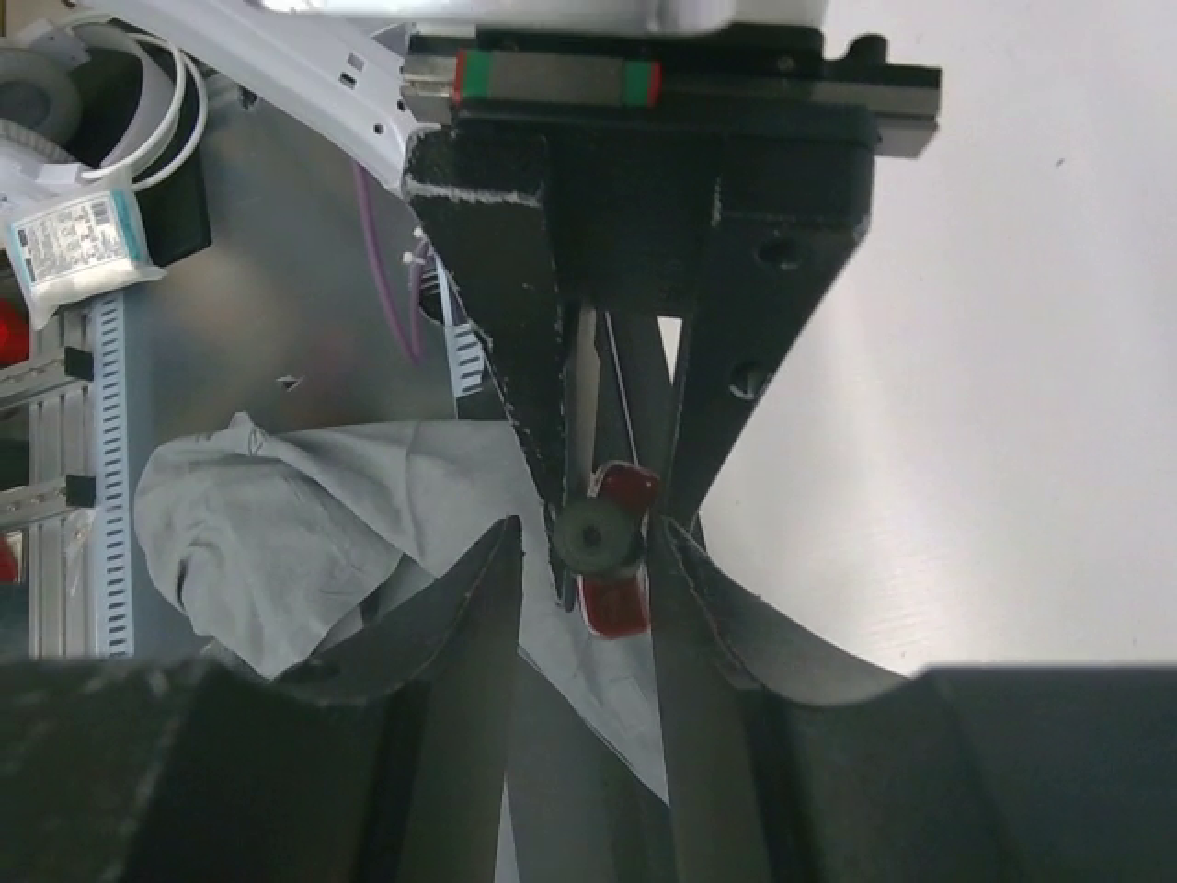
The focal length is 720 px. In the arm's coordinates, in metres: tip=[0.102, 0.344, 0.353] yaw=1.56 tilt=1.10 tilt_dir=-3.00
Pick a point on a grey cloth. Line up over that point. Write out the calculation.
Grey cloth: pixel (267, 534)
Going straight down, the gripper lands at: (584, 535)
Offset right in the image ≈ -0.292 m
Offset up in the image ≈ 0.026 m
Image right, in the arm's axes = (cos(yaw), sin(yaw)) = (cos(1.56), sin(1.56)) = (0.011, 1.000)
Image up, in the arm's axes = (-sin(yaw), cos(yaw)) = (-1.000, 0.011)
Move = offset right × image right + offset up × image up = -0.292 × (0.011, 1.000) + 0.026 × (-1.000, 0.011) = (-0.029, -0.292) m
Goal = tip + move = (0.102, 0.344) + (-0.029, -0.292) = (0.073, 0.052) m
Distance to move = √((-0.029)² + (-0.292)²) = 0.293 m
Lined up to begin with (within 0.02 m)? 0.293 ≥ 0.02, so no
